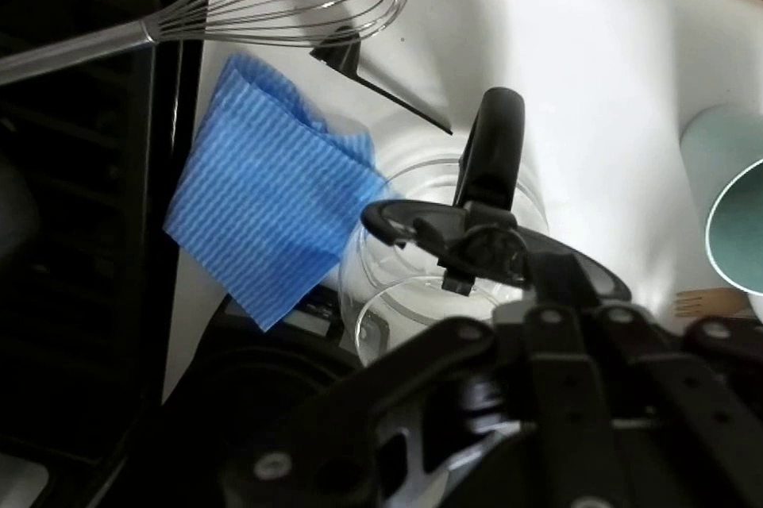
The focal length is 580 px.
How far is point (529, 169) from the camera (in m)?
0.438
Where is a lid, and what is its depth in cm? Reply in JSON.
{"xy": [491, 249], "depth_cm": 23.8}
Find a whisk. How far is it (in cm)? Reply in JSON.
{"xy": [151, 31], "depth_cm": 37.5}
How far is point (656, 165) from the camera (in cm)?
42.5
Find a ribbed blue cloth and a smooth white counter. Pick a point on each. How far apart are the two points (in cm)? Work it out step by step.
Ribbed blue cloth: pixel (277, 182), depth ≈ 46.9 cm
Smooth white counter: pixel (587, 55), depth ≈ 39.7 cm
Offset across the image ≈ 24.6 cm
Depth offset = 46.9 − 39.7 = 7.2 cm
Straight-line distance = √(offset across the image² + depth offset²) = √(24.6² + 7.2²) = 25.6 cm
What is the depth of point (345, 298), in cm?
50.3
